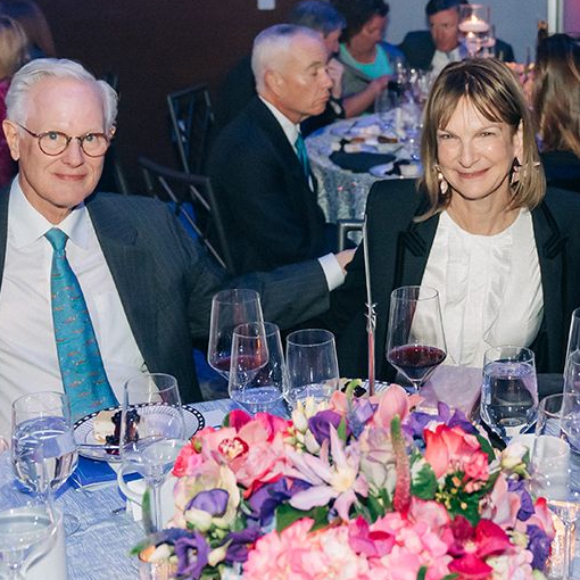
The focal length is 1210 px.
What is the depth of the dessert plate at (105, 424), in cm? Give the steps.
Edges: (78, 448), (198, 406)
Physical span ≈ 22.6 cm
Span in the image = √((198 - 78)² + (448 - 406)²) = 127 px
Depth = focal length · physical span / span in the image = 1210 · 22.6 / 127 = 215.3 cm
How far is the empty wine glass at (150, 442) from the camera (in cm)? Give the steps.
Edges: (157, 373), (152, 530)
Physical span ≈ 24.8 cm
Span in the image = √((157 - 152)² + (530 - 373)²) = 157 px
Depth = focal length · physical span / span in the image = 1210 · 24.8 / 157 = 191.1 cm
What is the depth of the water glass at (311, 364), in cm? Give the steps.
Edges: (318, 328), (318, 403)
Physical span ≈ 12.5 cm
Span in the image = 403 - 328 = 75 px
Depth = focal length · physical span / span in the image = 1210 · 12.5 / 75 = 201.7 cm
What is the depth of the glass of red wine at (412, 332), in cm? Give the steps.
Edges: (408, 286), (419, 390)
Physical span ≈ 18.2 cm
Span in the image = √((419 - 408)² + (390 - 286)²) = 105 px
Depth = focal length · physical span / span in the image = 1210 · 18.2 / 105 = 209.7 cm
